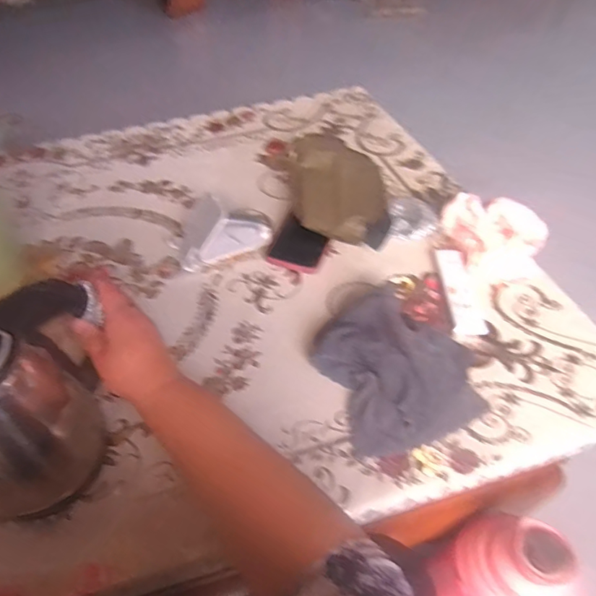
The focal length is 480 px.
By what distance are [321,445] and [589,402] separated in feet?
1.011

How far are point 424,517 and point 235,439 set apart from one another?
40.7 cm

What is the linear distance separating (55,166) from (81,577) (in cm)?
68.3

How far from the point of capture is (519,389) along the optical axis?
58.0cm

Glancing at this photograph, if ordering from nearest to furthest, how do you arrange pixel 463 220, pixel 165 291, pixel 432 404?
1. pixel 432 404
2. pixel 165 291
3. pixel 463 220

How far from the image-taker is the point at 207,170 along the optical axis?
0.834 meters

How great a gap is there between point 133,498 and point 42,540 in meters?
0.094

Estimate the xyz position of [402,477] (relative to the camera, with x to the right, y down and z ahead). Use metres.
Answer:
(0.106, 0.185, 0.488)

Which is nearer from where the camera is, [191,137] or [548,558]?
[548,558]

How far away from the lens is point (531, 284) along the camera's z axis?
69.5 centimetres

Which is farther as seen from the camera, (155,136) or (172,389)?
(155,136)

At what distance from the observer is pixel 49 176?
0.795m

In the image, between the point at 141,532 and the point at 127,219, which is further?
the point at 127,219

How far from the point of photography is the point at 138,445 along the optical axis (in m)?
0.483

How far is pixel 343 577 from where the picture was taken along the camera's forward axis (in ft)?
0.976

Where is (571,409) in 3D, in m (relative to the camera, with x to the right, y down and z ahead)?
(0.298, 0.127, 0.562)

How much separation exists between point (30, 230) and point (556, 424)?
2.469 feet

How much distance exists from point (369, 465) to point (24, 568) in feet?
1.166

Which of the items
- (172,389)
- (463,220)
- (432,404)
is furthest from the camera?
(463,220)

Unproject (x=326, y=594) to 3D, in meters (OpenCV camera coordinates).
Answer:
(0.019, 0.189, 0.286)

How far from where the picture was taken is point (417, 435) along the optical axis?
51.8 cm

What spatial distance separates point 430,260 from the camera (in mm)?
705

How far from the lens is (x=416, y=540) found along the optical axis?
2.259 ft
